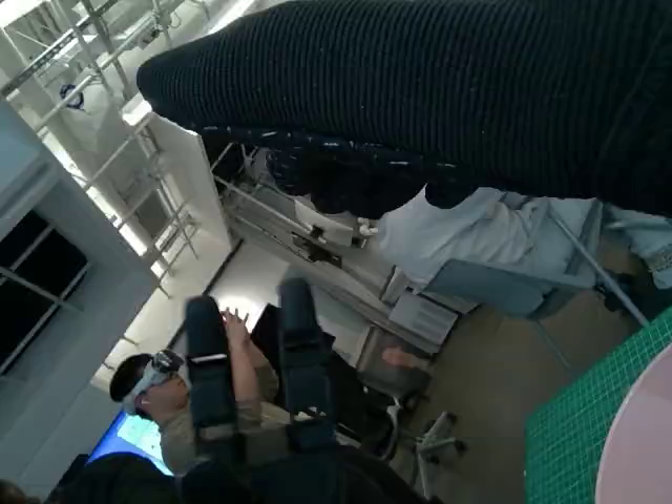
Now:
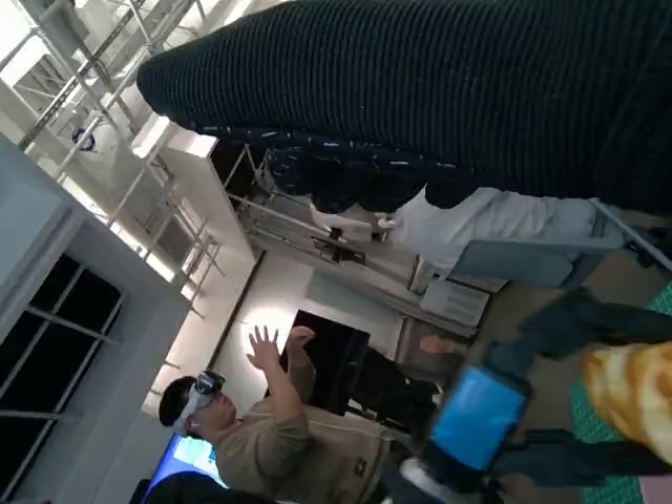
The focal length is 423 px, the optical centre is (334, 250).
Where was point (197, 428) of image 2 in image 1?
[147, 406]
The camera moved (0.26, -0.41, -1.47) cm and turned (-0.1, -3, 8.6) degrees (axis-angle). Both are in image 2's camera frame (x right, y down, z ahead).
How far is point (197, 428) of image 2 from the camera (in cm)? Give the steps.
Match in image 1: (147, 406)
Lens distortion: small
Without the rotation = (147, 406) rotated by (0.1, 3, -8.6) degrees = (198, 426)
Parallax in y = 426 − 428 = -2 px, too small to triangulate
Estimated depth ≈ 128.4 cm
